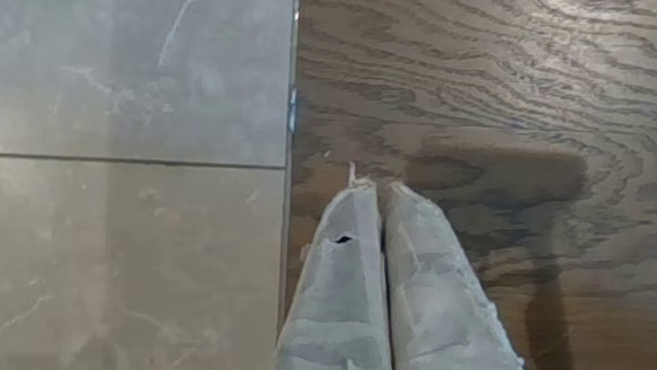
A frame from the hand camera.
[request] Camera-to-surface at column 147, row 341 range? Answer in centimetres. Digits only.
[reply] 54.6
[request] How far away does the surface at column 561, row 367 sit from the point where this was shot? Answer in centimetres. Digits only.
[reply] 54.9
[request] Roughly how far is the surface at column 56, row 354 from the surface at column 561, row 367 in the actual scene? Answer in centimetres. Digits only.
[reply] 39.4
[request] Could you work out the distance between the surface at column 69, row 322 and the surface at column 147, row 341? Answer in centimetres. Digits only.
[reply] 6.3
